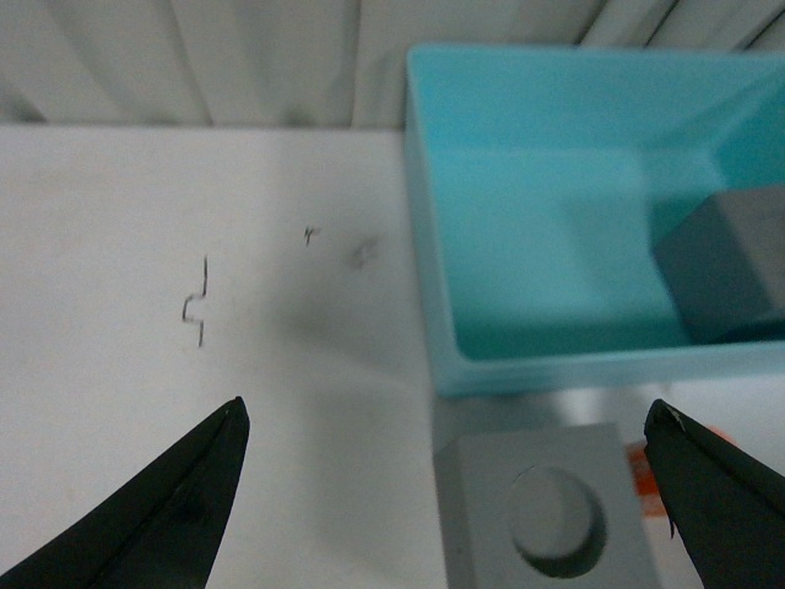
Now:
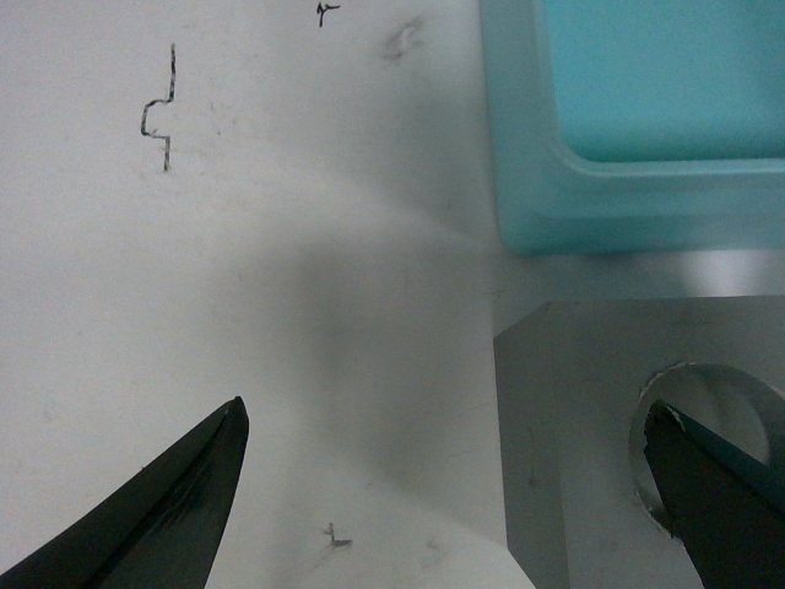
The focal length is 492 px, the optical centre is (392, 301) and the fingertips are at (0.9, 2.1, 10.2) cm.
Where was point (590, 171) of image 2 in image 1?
[477, 366]
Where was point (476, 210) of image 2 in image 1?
[417, 368]
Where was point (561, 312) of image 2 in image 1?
[467, 442]
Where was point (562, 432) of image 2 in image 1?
[471, 512]
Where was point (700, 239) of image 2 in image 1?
[563, 384]
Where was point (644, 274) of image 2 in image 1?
[528, 407]
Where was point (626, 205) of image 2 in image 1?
[503, 377]
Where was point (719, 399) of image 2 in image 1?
[561, 485]
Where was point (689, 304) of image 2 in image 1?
[538, 435]
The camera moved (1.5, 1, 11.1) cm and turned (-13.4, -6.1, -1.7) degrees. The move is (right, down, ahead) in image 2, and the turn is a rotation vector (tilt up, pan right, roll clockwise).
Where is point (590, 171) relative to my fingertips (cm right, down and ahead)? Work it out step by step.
Same point in image 1: (477, 366)
Lens distortion: small
Corrected for the turn = (477, 366) rotated by (13.4, 6.1, 1.7) degrees = (532, 254)
Disparity in y = 254 - 171 = 83 px
Pixels from centre = 254 - 301 = -47 px
Depth = (focal length * move down - pixels from centre * move ahead) / disparity = (492 * 1 - (-47) * 11.1) / 83 = (492 - (-521.7)) / 83 = 1013.7 / 83 = 12.2 cm
Right of the camera = (x - centre x) * depth / focal length = (590 - 392) * 12.2 / 492 = 4.9 cm
Down from the camera = (y - centre y) * depth / focal length = (171 - 301) * 12.2 / 492 = -3.2 cm
From the fingertips = (right, down, depth) - fingertips = (4.9, -3.2, 12.2) - (0.9, 2.1, 10.2) = (4.0, -5.3, 2.0) cm
Would the fingertips close on that exact spot? no
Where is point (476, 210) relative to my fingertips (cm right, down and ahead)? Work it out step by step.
Same point in image 1: (417, 368)
Lens distortion: small
Corrected for the turn = (417, 368) rotated by (13.4, 6.1, 1.7) degrees = (470, 254)
Disparity in y = 254 - 210 = 44 px
Pixels from centre = 254 - 301 = -47 px
Depth = (focal length * move down - pixels from centre * move ahead) / disparity = (492 * 1 - (-47) * 11.1) / 44 = (492 - (-521.7)) / 44 = 1013.7 / 44 = 23.0 cm
Right of the camera = (x - centre x) * depth / focal length = (476 - 392) * 23.0 / 492 = 3.9 cm
Down from the camera = (y - centre y) * depth / focal length = (210 - 301) * 23.0 / 492 = -4.3 cm
From the fingertips = (right, down, depth) - fingertips = (3.9, -4.3, 23.0) - (0.9, 2.1, 10.2) = (3.0, -6.4, 12.8) cm
Would the fingertips close on that exact spot? no
